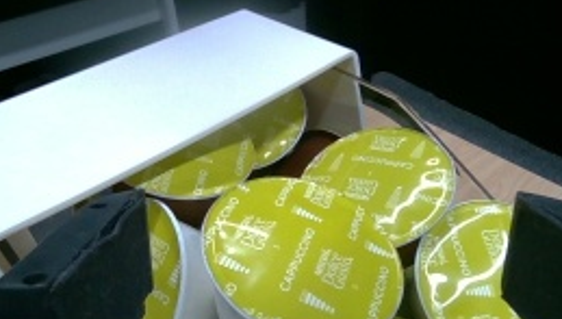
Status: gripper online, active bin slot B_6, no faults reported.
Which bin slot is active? Slot B_6
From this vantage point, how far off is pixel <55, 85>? About 6.5 in
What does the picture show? Several capsules with yellow-green lids marked "Cappuccino" sit in and in front of a white-topped holder, with dark gripper fingers at the lower edges.
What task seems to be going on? The gripper seems to be reaching in to pick up a capsule.
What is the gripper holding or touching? It doesn't seem to be gripping anything, though its fingers are close to the capsules.
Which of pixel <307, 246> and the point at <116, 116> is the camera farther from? The point at <116, 116>
